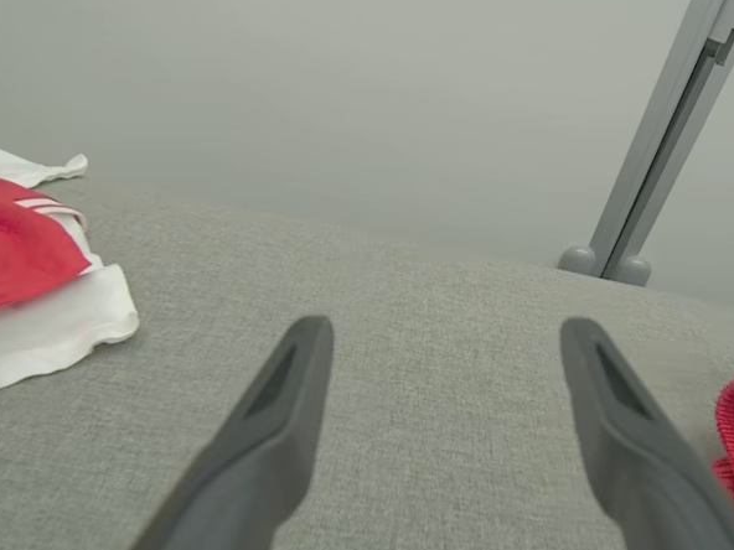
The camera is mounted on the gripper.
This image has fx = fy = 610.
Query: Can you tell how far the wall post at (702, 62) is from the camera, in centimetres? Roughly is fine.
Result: 56 centimetres
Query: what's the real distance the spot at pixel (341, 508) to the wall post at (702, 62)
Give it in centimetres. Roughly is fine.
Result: 57 centimetres
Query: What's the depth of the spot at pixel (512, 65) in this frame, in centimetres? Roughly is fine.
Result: 59 centimetres
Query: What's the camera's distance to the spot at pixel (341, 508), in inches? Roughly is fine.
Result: 9 inches
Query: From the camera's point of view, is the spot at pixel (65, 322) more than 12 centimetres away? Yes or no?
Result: Yes
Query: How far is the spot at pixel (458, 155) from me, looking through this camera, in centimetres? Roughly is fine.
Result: 65 centimetres
